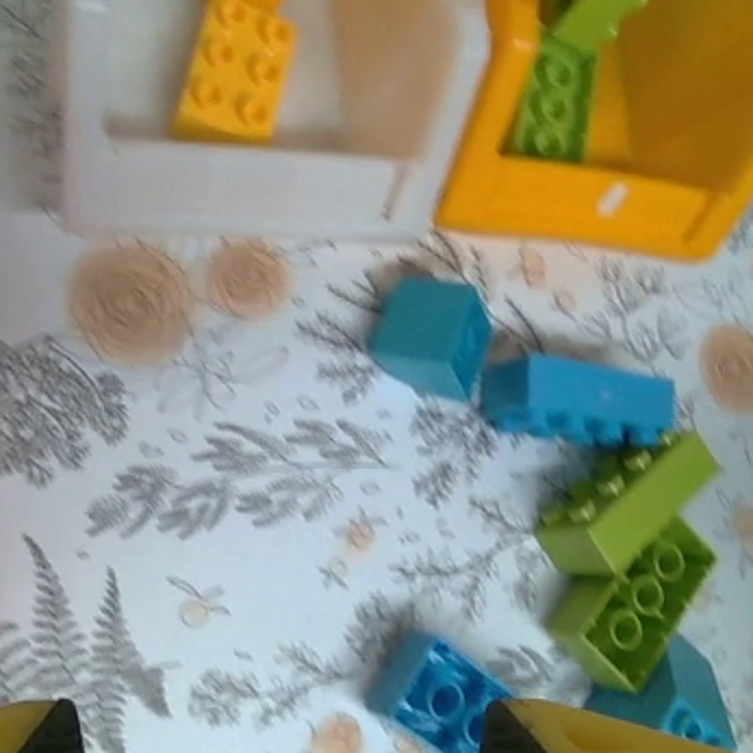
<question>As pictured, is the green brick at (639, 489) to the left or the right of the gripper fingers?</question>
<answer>Right.</answer>
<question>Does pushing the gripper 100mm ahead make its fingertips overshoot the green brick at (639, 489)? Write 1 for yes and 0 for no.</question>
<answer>0</answer>
